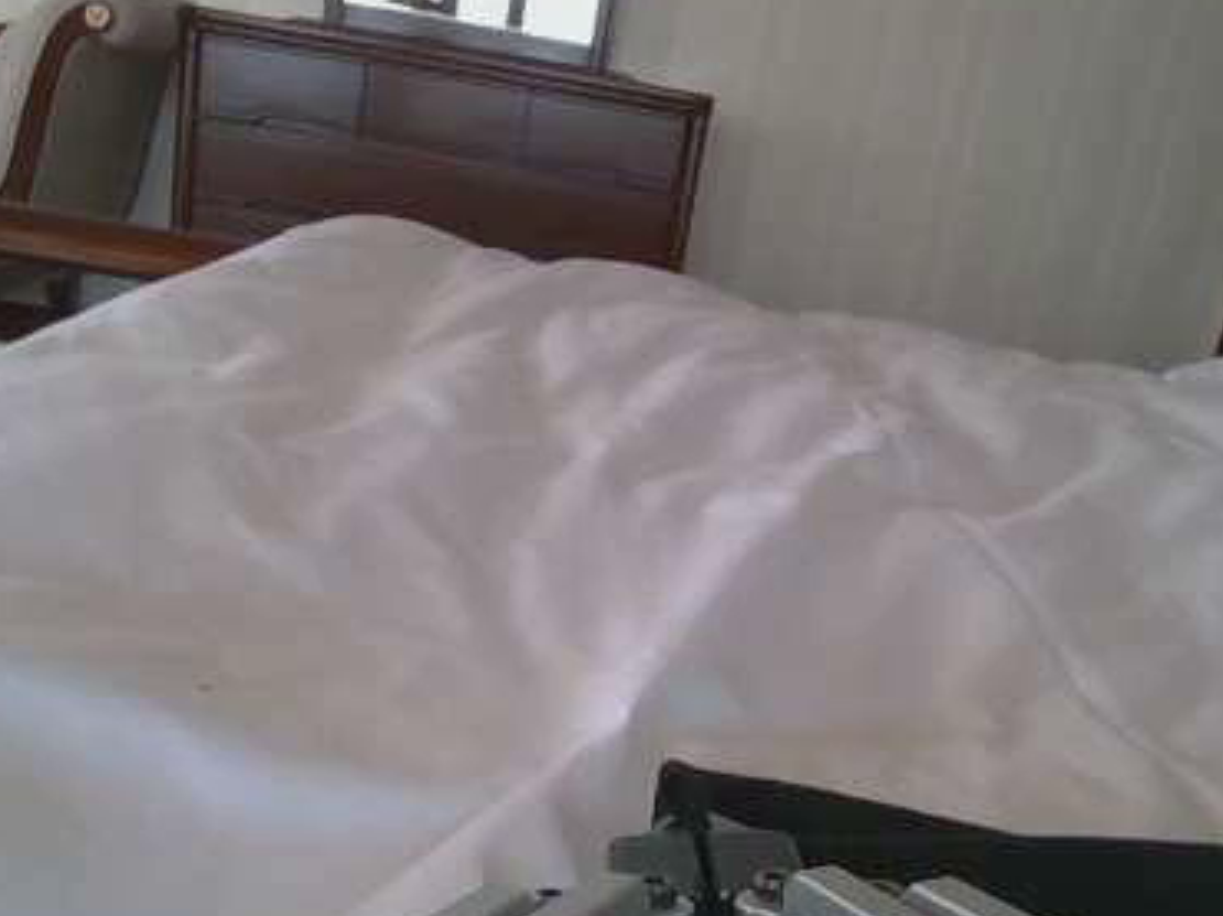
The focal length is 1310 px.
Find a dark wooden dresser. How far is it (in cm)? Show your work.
Position in the image: (309, 124)
Endpoints: (178, 118), (692, 189)
Size in the image = √((692 - 178)² + (189 - 118)²) = 519 px
True size ≈ 113.0 cm
Distance from the camera = focal length × true size / size in the image = 1310 × 113.0 / 519 = 285.2 cm
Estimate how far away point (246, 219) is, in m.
2.881
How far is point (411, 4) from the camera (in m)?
3.170
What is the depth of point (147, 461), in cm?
47.0
